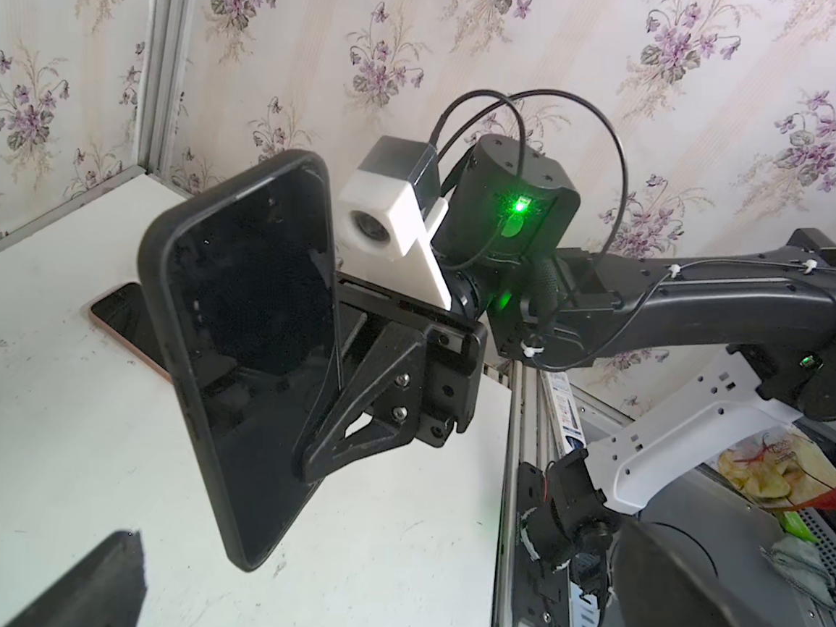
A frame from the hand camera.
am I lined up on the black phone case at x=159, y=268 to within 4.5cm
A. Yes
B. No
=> B. No
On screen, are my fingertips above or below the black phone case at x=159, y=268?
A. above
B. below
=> B. below
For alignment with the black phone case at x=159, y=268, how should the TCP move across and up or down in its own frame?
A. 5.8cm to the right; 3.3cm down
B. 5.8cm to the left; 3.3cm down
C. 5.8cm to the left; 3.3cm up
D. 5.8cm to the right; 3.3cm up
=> C. 5.8cm to the left; 3.3cm up
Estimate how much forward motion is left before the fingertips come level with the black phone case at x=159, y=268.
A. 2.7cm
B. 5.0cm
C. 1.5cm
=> B. 5.0cm
